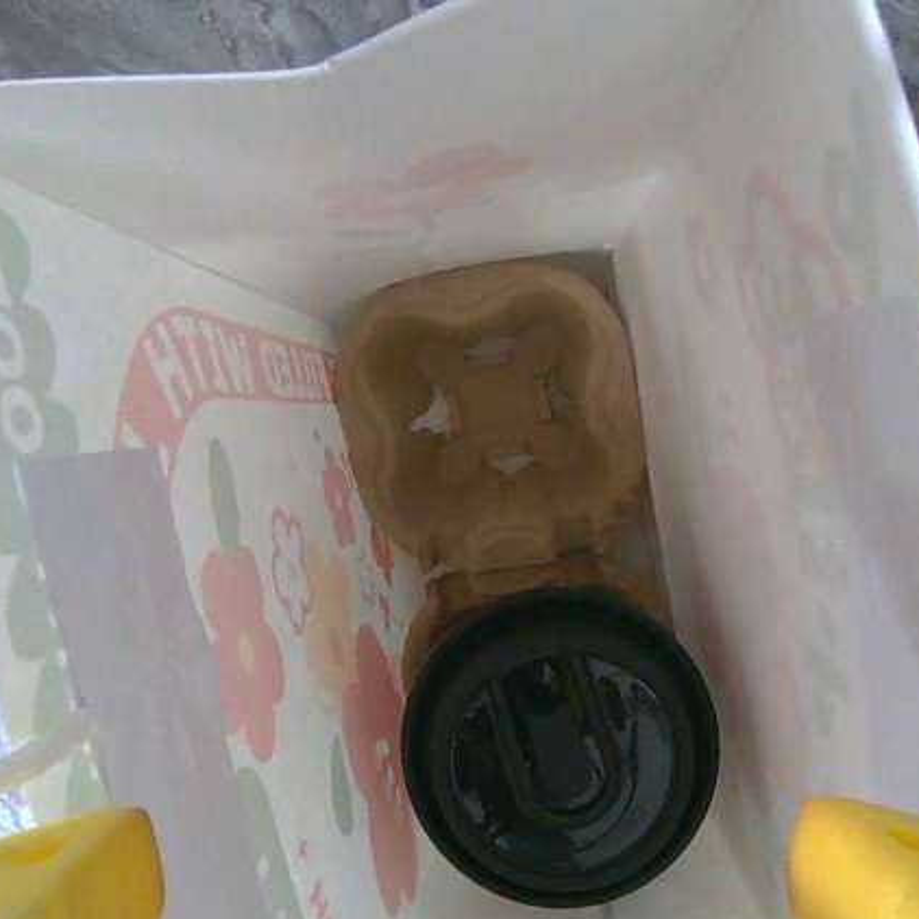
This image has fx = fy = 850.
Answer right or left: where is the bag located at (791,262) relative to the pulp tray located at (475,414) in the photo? right
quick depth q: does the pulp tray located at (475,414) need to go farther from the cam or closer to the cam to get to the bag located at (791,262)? closer
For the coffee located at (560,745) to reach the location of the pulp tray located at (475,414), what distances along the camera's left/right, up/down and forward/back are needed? left by 2.2 cm, then up by 10.3 cm, then forward by 11.2 cm
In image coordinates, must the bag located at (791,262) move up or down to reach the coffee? down
